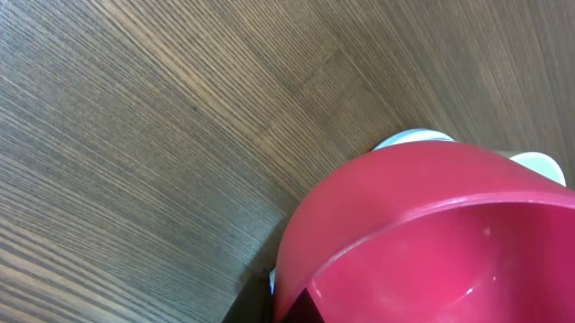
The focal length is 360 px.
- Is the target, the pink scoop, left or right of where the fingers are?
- Right, that's it.
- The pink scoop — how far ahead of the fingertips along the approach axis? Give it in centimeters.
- The pink scoop: 2.3 cm.
